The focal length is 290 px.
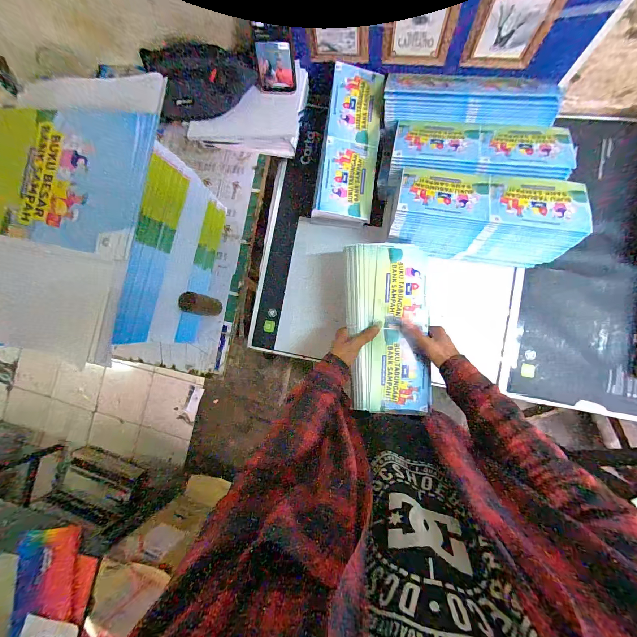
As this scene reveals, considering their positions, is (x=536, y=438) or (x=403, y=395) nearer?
(x=536, y=438)

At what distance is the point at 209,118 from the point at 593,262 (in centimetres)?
87.0

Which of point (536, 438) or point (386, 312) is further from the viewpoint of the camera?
point (386, 312)

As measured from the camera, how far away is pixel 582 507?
309mm

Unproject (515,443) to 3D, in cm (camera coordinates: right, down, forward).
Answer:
(26.4, 16.7, 38.7)

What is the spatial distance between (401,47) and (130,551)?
167.7 cm

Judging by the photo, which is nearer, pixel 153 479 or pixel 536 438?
pixel 536 438

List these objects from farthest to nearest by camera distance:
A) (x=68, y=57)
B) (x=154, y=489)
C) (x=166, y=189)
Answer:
(x=154, y=489)
(x=68, y=57)
(x=166, y=189)

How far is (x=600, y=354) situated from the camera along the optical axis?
577mm

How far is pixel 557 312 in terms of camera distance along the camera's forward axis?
0.59m

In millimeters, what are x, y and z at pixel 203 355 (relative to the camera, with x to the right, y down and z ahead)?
(-263, 84, 662)

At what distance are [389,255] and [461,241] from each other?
0.14m

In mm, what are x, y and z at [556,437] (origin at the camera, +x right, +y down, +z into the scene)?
(932, 465, 1131)

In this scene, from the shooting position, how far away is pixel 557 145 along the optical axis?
1.695 ft

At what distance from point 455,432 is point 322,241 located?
47.7cm

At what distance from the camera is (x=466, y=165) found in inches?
20.89

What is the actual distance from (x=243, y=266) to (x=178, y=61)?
424 millimetres

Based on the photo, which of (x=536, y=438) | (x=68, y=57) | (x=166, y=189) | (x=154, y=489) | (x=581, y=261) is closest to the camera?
(x=536, y=438)

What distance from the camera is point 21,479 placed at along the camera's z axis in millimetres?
1479

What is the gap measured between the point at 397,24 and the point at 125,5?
0.60 m

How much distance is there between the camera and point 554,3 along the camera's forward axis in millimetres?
455

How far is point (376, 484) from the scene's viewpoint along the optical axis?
1.048 feet

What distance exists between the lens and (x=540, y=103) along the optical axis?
52.4cm
